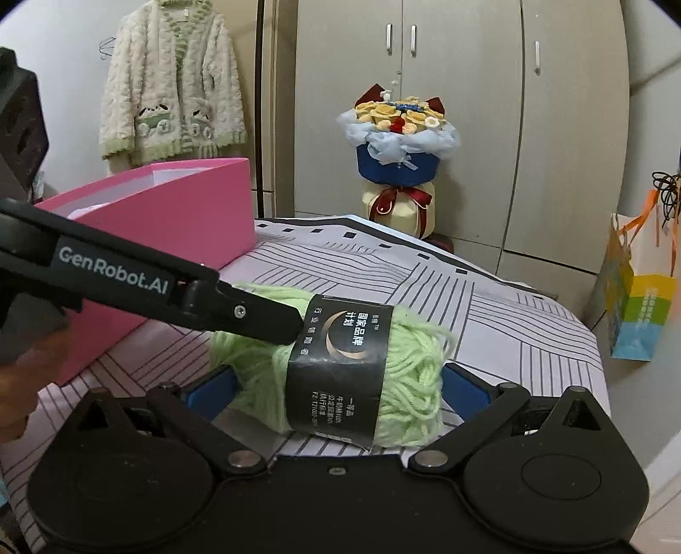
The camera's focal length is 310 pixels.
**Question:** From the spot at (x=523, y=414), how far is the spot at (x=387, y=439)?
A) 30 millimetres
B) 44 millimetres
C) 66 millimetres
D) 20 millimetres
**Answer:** C) 66 millimetres

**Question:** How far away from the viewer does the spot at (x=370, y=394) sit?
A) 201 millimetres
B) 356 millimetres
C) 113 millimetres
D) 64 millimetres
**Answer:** C) 113 millimetres

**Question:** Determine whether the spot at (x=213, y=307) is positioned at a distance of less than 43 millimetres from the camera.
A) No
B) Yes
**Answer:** A) No

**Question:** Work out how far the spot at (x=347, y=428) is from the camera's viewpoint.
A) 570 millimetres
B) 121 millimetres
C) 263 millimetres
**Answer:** B) 121 millimetres

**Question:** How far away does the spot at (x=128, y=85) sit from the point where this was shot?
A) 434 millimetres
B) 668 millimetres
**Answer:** B) 668 millimetres

